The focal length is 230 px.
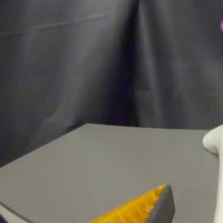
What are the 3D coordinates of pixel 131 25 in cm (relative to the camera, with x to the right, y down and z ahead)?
(3.5, -24.0, 54.4)

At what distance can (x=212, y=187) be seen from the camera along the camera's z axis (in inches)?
9.03

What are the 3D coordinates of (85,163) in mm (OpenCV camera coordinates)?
(-46, 89, 354)

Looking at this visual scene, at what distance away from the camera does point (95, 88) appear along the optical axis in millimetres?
523

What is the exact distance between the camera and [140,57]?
57.3 cm

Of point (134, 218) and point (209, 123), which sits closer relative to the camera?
point (134, 218)

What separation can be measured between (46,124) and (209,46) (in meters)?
0.452

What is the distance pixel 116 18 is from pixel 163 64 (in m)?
0.184

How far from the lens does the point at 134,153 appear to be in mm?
359

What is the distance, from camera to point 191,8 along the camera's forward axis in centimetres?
52.9

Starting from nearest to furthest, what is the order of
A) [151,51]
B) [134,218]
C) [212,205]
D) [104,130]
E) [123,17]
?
[134,218], [212,205], [104,130], [123,17], [151,51]

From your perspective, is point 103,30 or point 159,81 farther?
point 159,81

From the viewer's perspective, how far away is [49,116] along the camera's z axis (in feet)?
1.632

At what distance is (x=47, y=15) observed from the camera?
46.5cm

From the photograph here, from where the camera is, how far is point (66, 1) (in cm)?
47.7

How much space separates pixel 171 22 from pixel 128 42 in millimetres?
134

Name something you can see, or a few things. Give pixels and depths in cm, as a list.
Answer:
- grey table [87,168]: 33.8 cm
- booth wall [51,6]: 46.5 cm

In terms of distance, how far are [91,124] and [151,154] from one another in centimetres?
21.9
